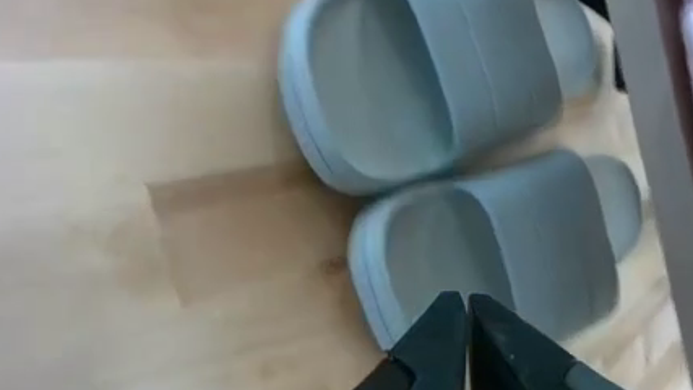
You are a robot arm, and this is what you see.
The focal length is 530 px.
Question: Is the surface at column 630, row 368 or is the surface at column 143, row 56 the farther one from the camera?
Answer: The surface at column 630, row 368.

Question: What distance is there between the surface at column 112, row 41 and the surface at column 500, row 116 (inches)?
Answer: 6.4 inches.

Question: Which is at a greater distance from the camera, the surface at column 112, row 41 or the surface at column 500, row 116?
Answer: The surface at column 500, row 116.

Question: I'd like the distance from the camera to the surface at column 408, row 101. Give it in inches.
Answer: 9.5 inches.

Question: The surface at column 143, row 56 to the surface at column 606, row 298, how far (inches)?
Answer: 9.5 inches.

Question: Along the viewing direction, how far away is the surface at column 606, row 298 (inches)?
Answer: 10.3 inches.

